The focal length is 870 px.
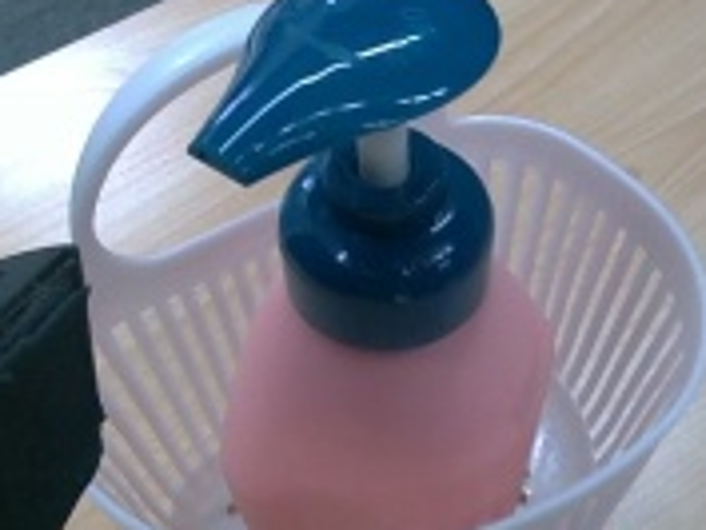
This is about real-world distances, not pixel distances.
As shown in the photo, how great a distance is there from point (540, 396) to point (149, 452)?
0.104 meters

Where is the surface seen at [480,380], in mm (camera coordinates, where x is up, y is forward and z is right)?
(-22, 159, 24)

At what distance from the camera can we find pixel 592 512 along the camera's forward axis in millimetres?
172

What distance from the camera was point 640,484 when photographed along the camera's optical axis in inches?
9.85

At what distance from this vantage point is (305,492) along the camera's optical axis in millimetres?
169

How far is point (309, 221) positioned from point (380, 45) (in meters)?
0.040

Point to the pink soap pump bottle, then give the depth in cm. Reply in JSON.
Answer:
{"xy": [392, 368], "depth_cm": 15.1}

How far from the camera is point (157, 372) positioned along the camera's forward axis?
0.213 metres

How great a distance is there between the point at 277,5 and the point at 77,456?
66mm

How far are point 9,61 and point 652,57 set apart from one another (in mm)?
1276

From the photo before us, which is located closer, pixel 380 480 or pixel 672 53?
pixel 380 480

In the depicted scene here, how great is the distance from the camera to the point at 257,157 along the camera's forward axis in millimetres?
105

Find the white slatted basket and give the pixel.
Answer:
(624,428)

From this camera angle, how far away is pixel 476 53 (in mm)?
113

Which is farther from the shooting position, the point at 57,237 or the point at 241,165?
the point at 57,237

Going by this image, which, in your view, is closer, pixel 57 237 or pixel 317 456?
pixel 317 456

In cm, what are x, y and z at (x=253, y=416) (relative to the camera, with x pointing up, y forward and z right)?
(-3.1, 17.4, -2.0)

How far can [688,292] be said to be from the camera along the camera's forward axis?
18.4 centimetres

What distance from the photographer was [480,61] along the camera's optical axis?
113mm
